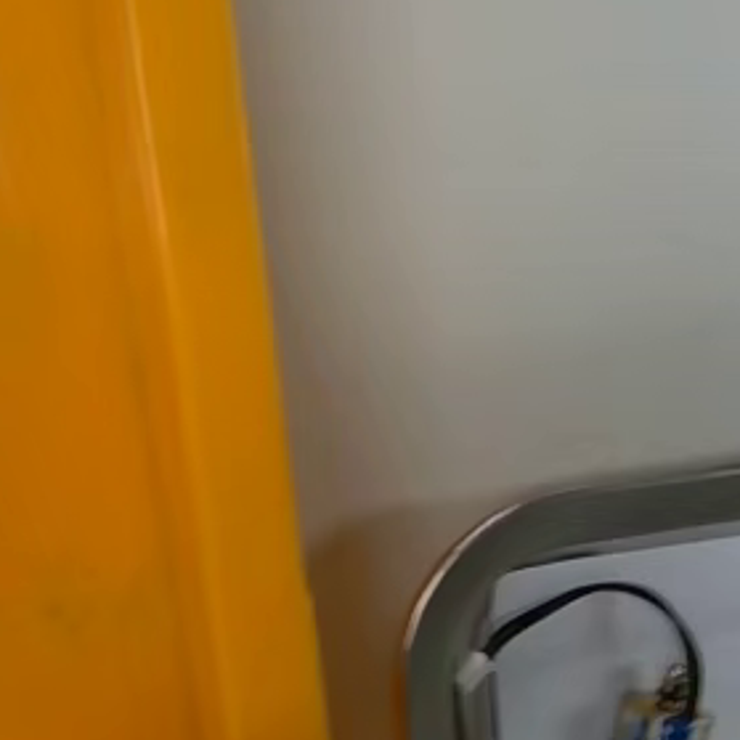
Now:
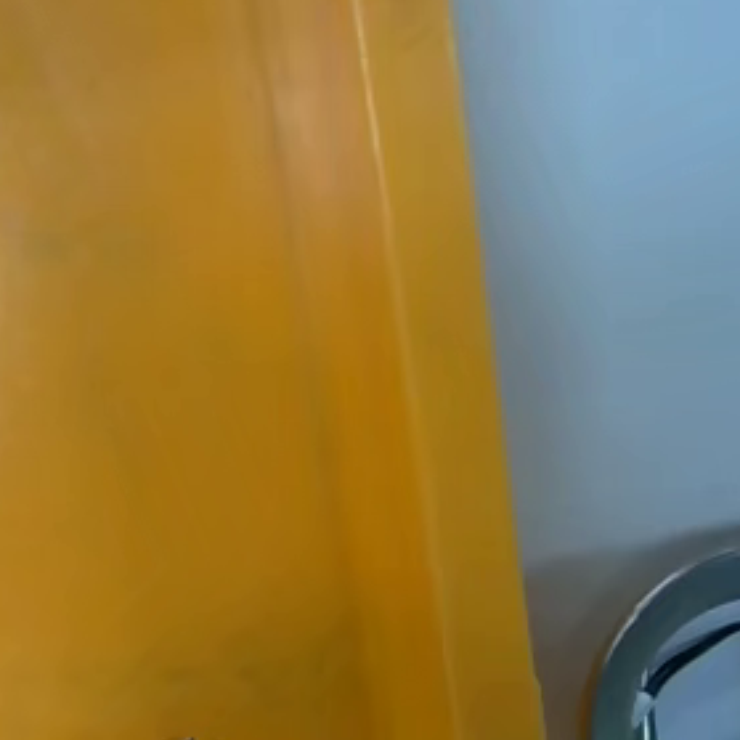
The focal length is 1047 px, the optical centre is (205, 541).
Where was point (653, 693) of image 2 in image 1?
[491, 655]
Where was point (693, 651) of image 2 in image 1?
[535, 613]
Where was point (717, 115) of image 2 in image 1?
[565, 37]
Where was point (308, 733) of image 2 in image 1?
[118, 683]
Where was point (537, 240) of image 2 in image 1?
[372, 158]
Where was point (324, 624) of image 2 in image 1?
[137, 563]
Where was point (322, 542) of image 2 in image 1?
[135, 472]
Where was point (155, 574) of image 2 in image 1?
out of view
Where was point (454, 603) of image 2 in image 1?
[215, 502]
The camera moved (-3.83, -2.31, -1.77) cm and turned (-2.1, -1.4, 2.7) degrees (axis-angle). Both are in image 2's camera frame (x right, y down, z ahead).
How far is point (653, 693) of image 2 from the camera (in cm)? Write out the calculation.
Same point in image 1: (491, 655)
Lens distortion: small
Corrected for the turn = (491, 655) rotated by (2.1, 1.4, -2.7) degrees = (522, 603)
Shift in x = 522 − 653 = -131 px
Pixels from centre = 522 − 205 = 317 px
Depth = (focal length × move right − pixels from centre × move ahead) ÷ shift = (1047 × (-3.83) − 317 × (-1.77)) ÷ (-131) = (-4010.01 − (-561.09)) ÷ (-131) = -3448.92 ÷ (-131) = 26.3 cm
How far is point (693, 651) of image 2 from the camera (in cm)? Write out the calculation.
Same point in image 1: (535, 613)
Lens distortion: small
Corrected for the turn = (535, 613) rotated by (2.1, 1.4, -2.7) degrees = (565, 559)
Shift in x = 565 − 693 = -128 px
Pixels from centre = 565 − 205 = 360 px
Depth = (focal length × move right − pixels from centre × move ahead) ÷ shift = (1047 × (-3.83) − 360 × (-1.77)) ÷ (-128) = (-4010.01 − (-637.2)) ÷ (-128) = -3372.81 ÷ (-128) = 26.4 cm
